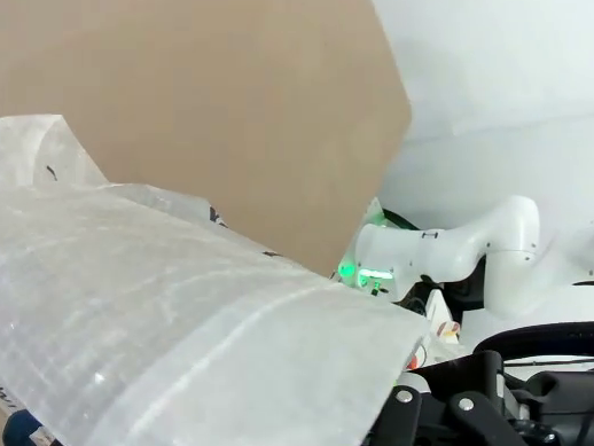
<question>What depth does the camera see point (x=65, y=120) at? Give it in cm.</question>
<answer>around 30.2 cm</answer>
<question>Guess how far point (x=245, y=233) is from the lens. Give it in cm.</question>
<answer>around 47.2 cm</answer>
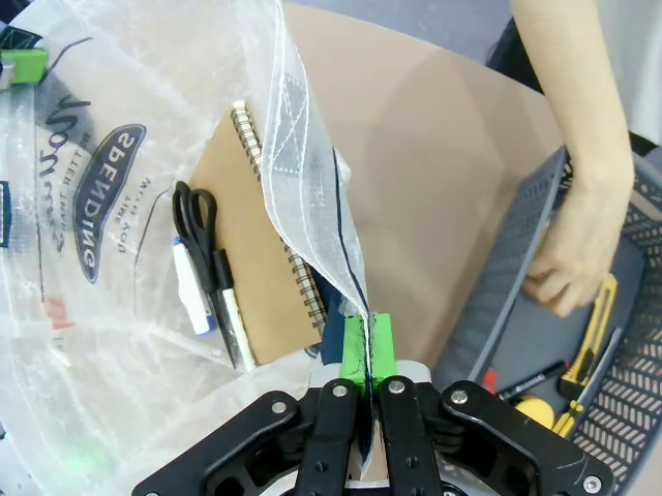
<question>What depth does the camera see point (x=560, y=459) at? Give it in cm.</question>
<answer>around 6.8 cm</answer>
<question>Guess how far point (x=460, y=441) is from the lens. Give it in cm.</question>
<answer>around 9.0 cm</answer>
